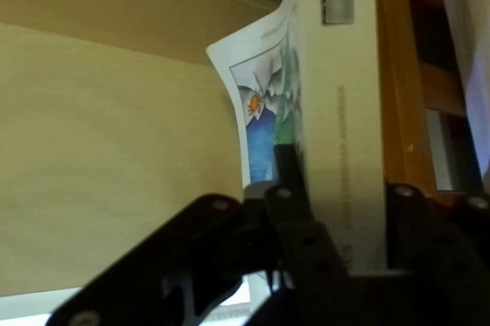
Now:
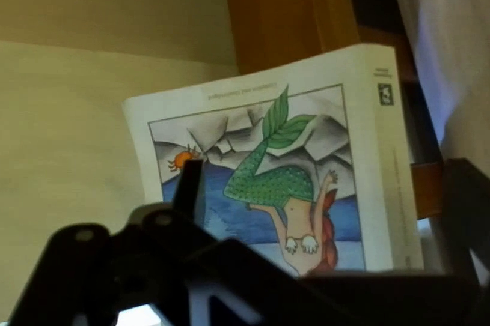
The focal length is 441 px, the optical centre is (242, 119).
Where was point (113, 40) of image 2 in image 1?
[200, 54]
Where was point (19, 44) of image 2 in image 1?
[131, 51]
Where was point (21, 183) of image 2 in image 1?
[125, 168]
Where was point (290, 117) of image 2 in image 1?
moved
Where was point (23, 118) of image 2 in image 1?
[130, 114]
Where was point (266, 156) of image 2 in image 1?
moved
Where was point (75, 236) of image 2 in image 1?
on the gripper
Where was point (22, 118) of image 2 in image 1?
[129, 114]
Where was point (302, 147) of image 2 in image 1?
moved
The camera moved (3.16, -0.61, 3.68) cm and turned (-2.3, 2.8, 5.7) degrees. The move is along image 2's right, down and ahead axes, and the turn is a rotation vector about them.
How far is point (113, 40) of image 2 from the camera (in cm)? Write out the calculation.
Match in image 1: (200, 54)
Lens distortion: small
Corrected for the turn = (200, 54) rotated by (2.3, -2.8, -5.7) degrees = (171, 41)
Parallax in x = 171 − 113 = 58 px
Pixels from centre = 171 − 242 = -71 px
Depth = (focal length × move right − pixels from centre × move ahead) ÷ parallax = (441 × 3.16 − (-71) × 3.68) ÷ 58 = (1393.56 − (-261.28)) ÷ 58 = 1654.84 ÷ 58 = 28.5 cm
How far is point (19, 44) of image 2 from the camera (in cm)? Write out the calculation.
Match in image 1: (131, 51)
Lens distortion: small
Corrected for the turn = (131, 51) rotated by (2.3, -2.8, -5.7) degrees = (100, 44)
Parallax in x = 100 − 19 = 81 px
Pixels from centre = 100 − 242 = -142 px
Depth = (focal length × move right − pixels from centre × move ahead) ÷ parallax = (441 × 3.16 − (-142) × 3.68) ÷ 81 = (1393.56 − (-522.56)) ÷ 81 = 1916.12 ÷ 81 = 23.7 cm
